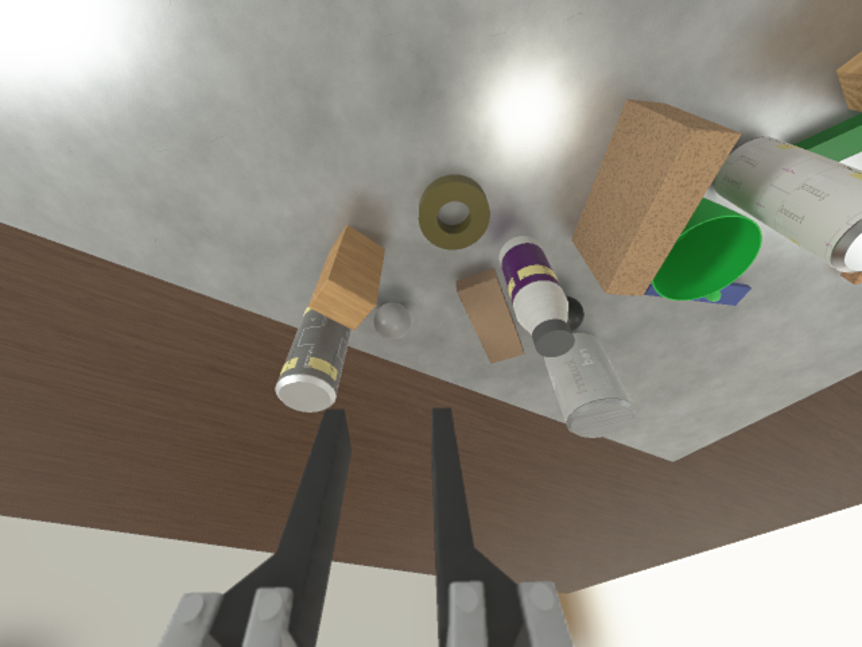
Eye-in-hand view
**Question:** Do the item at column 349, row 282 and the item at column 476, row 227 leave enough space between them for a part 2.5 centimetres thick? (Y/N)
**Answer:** Y

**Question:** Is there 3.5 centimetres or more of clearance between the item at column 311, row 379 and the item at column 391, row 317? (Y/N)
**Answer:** N

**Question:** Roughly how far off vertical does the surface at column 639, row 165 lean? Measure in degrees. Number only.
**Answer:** 0

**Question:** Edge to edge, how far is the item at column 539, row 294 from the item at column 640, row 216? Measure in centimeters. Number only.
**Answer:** 3.0

